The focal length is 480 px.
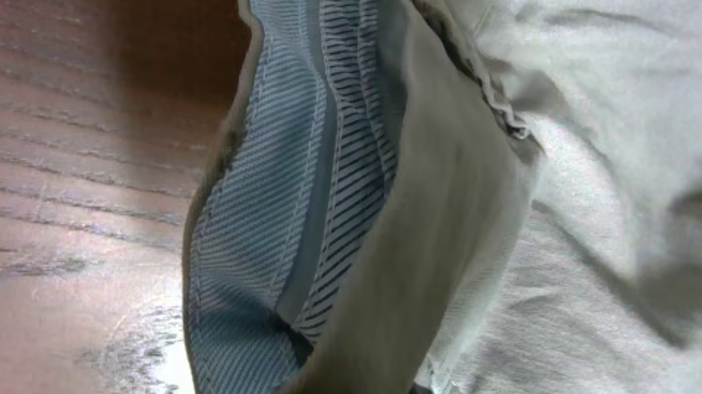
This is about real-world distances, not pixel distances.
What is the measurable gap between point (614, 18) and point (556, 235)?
3.23 inches

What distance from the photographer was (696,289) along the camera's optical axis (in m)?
0.216

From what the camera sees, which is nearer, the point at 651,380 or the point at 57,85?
the point at 57,85

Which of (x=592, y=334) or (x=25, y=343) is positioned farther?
(x=592, y=334)

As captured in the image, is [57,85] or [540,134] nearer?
[57,85]

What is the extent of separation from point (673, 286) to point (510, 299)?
8.9 cm

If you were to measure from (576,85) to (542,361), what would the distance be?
113 millimetres

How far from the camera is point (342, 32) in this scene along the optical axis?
0.434 feet

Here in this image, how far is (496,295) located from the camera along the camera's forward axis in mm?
183

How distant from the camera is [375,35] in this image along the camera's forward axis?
136 mm

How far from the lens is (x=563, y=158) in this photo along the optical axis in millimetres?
177

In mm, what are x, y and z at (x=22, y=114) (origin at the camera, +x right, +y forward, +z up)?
(-84, 124, 21)

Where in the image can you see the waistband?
(421,245)

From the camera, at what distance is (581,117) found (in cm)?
17.6

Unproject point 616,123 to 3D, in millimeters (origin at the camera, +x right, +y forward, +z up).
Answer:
(104, 183, 29)

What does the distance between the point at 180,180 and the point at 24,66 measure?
0.153 ft

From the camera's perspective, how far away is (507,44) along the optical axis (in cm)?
16.0

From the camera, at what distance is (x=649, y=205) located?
0.655ft
